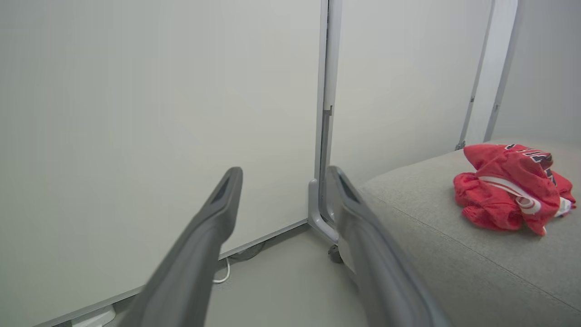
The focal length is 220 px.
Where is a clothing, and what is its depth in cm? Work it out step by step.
Location: (508, 195)
Edge pixels: (510, 230), (519, 144)
Span in pixels = √((519 - 510)² + (230 - 144)²) = 86 px
Real span ≈ 14.3 cm
Depth = focal length · real span / span in pixels = 220 · 14.3 / 86 = 36.6 cm
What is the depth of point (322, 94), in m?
0.725
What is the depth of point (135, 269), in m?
0.565
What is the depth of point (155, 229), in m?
0.563
